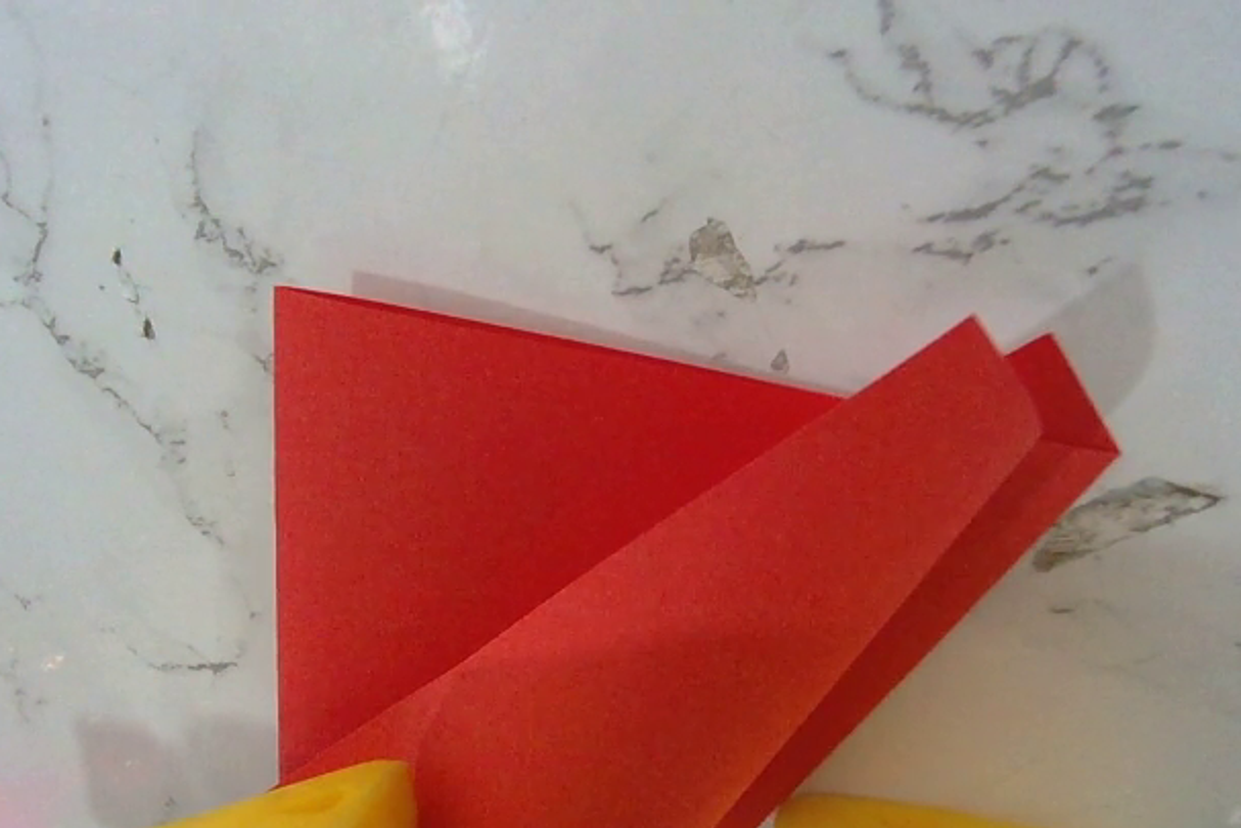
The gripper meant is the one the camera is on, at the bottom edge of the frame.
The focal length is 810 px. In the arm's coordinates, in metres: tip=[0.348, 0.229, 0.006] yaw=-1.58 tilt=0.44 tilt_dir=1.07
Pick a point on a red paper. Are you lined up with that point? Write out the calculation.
Red paper: pixel (600, 583)
Spot straight below the gripper: (615, 807)
Offset right in the picture ≈ 0.002 m
Offset up in the picture ≈ 0.031 m
Picture right, in the arm's axes = (cos(yaw), sin(yaw)) = (cos(-1.58), sin(-1.58)) = (-0.009, -1.000)
Picture up, in the arm's axes = (-sin(yaw), cos(yaw)) = (1.000, -0.009)
Move = offset right × picture right + offset up × picture up = 0.002 × (-0.009, -1.000) + 0.031 × (1.000, -0.009) = (0.031, -0.002) m
Goal = tip + move = (0.348, 0.229) + (0.031, -0.002) = (0.379, 0.227) m
Length of the move = √(0.031² + (-0.002)²) = 0.031 m
Lined up (within 0.02 m)? 0.031 ≥ 0.02, so no
